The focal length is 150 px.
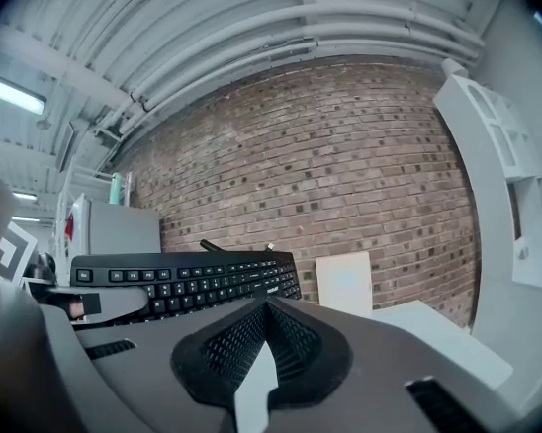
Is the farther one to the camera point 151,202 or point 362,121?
point 151,202

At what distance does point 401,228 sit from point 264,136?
3.101 feet

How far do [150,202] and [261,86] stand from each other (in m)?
1.30

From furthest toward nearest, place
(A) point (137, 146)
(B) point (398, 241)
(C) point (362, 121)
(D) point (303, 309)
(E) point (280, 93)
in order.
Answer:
(A) point (137, 146)
(E) point (280, 93)
(C) point (362, 121)
(B) point (398, 241)
(D) point (303, 309)

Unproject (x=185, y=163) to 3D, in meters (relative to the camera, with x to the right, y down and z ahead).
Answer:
(-0.649, -0.408, 1.023)

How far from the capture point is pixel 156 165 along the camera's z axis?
3.678ft

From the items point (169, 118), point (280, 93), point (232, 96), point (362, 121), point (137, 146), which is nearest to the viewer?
point (362, 121)

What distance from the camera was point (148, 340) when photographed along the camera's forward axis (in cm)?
4.0

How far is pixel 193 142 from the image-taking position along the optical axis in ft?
3.38

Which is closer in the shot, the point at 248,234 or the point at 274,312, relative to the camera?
the point at 274,312

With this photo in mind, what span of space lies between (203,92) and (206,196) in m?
1.02

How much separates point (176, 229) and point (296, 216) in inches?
33.10

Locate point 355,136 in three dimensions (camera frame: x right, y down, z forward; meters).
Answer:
(0.489, -0.465, 0.752)

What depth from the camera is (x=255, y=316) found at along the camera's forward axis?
0.286 ft

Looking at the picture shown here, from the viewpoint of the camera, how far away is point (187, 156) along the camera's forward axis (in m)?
1.03

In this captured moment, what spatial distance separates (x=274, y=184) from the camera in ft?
2.73

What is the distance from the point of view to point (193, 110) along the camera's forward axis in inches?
43.08

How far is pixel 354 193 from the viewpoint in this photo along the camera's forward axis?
2.380 feet

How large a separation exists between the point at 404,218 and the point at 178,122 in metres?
1.84

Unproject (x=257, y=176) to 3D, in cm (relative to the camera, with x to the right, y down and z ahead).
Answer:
(-7.8, -23.5, 86.4)

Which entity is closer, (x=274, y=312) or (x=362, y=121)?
(x=274, y=312)

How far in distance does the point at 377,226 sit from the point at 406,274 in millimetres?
312

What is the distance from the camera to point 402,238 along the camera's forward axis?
63.7cm
